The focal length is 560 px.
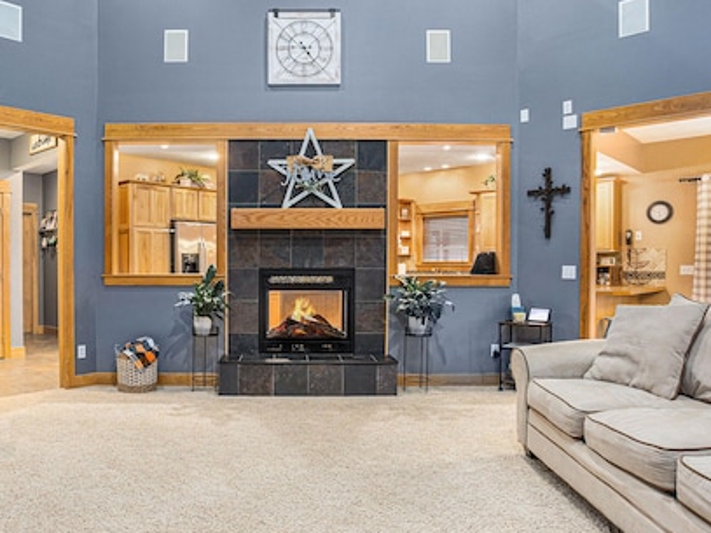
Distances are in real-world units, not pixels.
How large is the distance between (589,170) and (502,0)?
69.8 inches

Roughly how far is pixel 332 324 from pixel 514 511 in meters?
2.88

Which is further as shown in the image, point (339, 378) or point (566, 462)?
point (339, 378)

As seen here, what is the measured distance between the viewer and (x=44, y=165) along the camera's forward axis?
692 centimetres

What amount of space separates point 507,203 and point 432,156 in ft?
12.2

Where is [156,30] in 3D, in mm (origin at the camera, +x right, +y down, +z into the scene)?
(-1829, -2156, 5084)

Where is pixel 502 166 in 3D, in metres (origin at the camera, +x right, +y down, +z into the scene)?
(1.34, -0.92, 5.32)

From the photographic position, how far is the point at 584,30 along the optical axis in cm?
499

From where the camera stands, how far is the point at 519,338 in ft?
17.1

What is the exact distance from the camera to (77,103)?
494cm

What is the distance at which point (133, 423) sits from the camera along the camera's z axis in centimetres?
383

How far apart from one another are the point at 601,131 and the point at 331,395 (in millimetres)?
3222

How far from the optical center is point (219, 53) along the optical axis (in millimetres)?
5144

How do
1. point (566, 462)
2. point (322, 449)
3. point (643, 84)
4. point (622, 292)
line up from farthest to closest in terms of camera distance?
point (622, 292) > point (643, 84) > point (322, 449) > point (566, 462)

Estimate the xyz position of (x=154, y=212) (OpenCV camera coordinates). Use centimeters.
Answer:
(-274, -73, 752)

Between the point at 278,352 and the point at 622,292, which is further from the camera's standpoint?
the point at 622,292

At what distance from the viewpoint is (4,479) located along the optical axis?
2.79 meters

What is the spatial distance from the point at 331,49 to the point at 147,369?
131 inches

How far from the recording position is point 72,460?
3089mm

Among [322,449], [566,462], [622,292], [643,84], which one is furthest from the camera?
[622,292]

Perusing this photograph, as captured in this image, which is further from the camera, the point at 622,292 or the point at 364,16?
the point at 622,292

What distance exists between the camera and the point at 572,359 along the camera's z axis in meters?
3.34

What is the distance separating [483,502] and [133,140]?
4.19m
